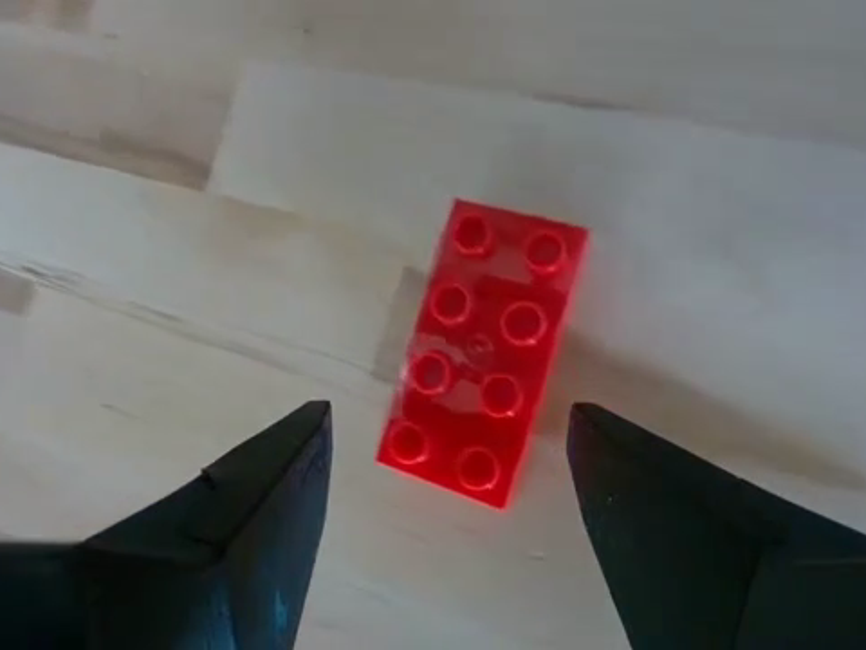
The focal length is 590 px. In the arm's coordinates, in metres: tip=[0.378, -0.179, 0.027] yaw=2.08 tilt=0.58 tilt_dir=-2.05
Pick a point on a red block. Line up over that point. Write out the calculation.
Red block: pixel (484, 352)
Spot straight below the gripper: (480, 429)
Gap right in the picture: about 0.002 m
Gap up in the picture: about 0.016 m
Picture right, in the arm's axes = (cos(yaw), sin(yaw)) = (cos(2.08), sin(2.08)) = (-0.487, 0.873)
Picture up, in the arm's axes = (-sin(yaw), cos(yaw)) = (-0.873, -0.487)
Move = gap right * picture right + gap up * picture up = 0.002 * (-0.487, 0.873) + 0.016 * (-0.873, -0.487) = (-0.015, -0.006) m
Target = tip + move = (0.378, -0.179) + (-0.015, -0.006) = (0.363, -0.185) m
Distance to move = sqrt((-0.015)^2 + (-0.006)^2) = 0.016 m
Already lined up (within 0.02 m)? 0.016 < 0.02, so yes
